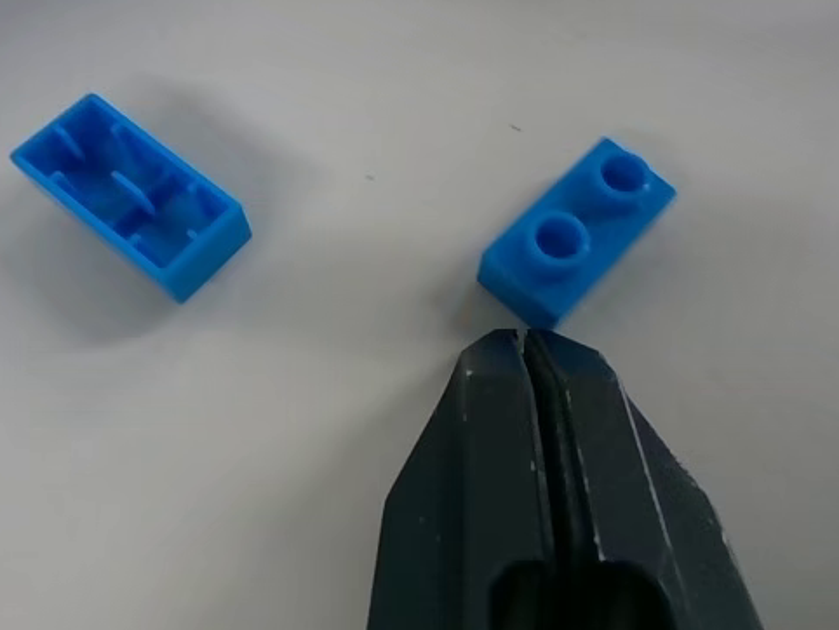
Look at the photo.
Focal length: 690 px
**Please tell me how long the blue block at pixel 94,160 is. (in inches)**
1.3in

**Edge to edge, how wide is the blue block at pixel 94,160, in inches?**
0.6in

**Along the viewing direction, how far away is the blue block at pixel 94,160, in inches?**
4.3in

